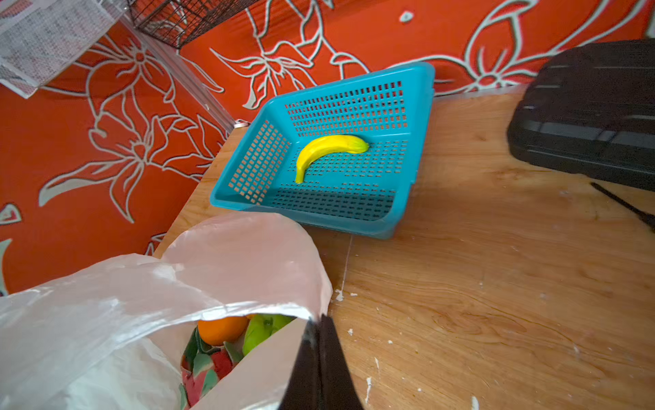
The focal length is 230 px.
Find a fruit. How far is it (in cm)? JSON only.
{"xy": [221, 330], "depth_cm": 31.0}
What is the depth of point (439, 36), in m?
0.37
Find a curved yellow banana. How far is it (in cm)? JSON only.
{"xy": [331, 144], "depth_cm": 44.9}
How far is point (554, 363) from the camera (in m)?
0.21
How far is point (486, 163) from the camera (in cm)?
32.4
